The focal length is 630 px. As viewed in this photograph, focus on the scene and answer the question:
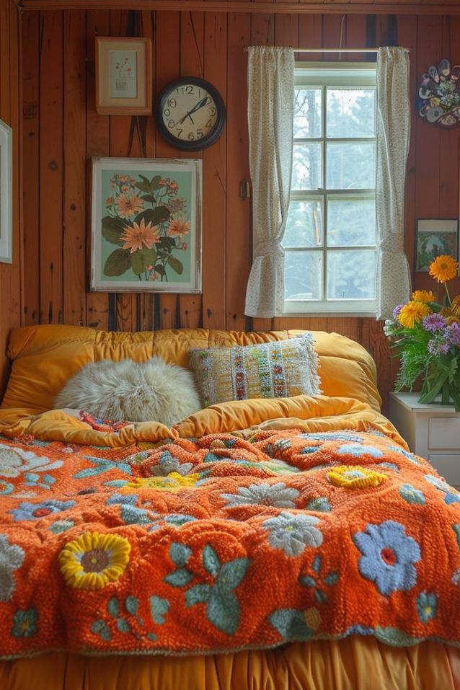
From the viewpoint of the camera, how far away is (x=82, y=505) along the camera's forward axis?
4.82ft

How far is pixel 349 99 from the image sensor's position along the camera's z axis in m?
3.15

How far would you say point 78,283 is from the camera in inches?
122

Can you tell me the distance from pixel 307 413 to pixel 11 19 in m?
2.24

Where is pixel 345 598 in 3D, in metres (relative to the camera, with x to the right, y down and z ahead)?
(0.21, 0.46, 1.13)

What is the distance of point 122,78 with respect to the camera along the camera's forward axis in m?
3.00

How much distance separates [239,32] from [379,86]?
28.6 inches

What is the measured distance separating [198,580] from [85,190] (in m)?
2.37

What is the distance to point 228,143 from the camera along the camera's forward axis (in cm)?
309

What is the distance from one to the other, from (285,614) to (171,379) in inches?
60.7

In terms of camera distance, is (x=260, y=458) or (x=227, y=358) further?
(x=227, y=358)

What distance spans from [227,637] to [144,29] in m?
2.85

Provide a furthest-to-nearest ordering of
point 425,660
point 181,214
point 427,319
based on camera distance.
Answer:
point 181,214 > point 427,319 > point 425,660

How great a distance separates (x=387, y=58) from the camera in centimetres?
303

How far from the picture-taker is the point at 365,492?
1.39 metres

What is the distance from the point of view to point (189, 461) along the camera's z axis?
74.2 inches

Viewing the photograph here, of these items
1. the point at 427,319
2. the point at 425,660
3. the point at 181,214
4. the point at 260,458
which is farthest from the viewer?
the point at 181,214

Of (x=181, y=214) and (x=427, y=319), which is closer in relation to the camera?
(x=427, y=319)

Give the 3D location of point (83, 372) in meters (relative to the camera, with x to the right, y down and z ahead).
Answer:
(-0.62, 0.12, 2.68)

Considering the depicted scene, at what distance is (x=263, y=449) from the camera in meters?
1.98

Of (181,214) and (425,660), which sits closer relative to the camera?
(425,660)

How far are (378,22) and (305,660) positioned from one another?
9.69ft

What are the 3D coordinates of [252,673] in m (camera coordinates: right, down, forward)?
(0.04, 0.58, 1.11)
